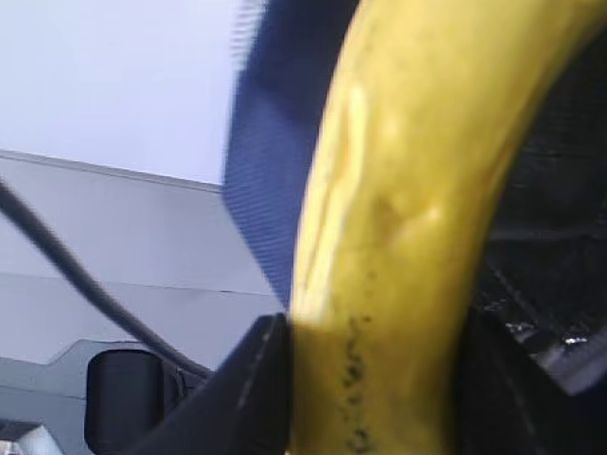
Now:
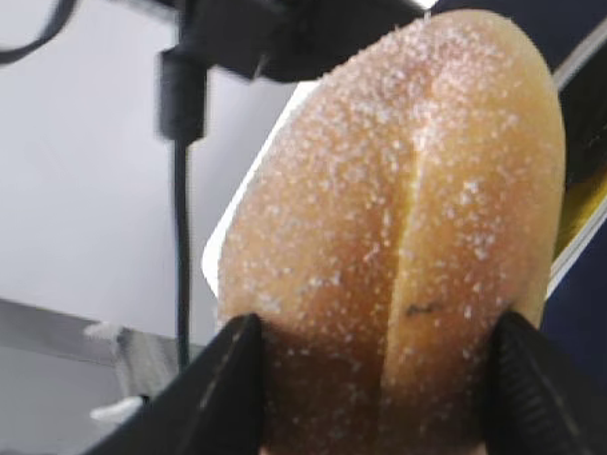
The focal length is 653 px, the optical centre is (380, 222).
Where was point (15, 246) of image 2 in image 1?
[99, 115]
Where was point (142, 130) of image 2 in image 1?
out of view
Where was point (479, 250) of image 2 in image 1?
moved
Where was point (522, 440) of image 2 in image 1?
on the gripper
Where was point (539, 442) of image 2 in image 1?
on the gripper
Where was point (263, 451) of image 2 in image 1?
on the gripper
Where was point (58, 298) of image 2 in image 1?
[155, 164]
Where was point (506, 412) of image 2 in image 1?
on the gripper
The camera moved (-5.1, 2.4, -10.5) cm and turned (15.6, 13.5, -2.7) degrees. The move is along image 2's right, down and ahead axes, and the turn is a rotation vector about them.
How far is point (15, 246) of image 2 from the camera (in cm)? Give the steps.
In image 1: (99, 115)
Lens distortion: small
Without the rotation = (99, 115) rotated by (-15.6, -13.5, 2.7) degrees = (-102, 273)
Parallax in x = -102 - 15 = -117 px
Pixels from centre = -102 - 380 = -482 px
Depth = (focal length * move right - pixels from centre * move ahead) / parallax = (653 * (-5.1) - (-482) * (-10.5)) / (-117) = (-3330.3 - 5061) / (-117) = -8391.3 / (-117) = 71.7 cm
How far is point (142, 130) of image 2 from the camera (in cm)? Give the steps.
In image 1: out of view, so can't triangulate
Depth ~ 71.5 cm
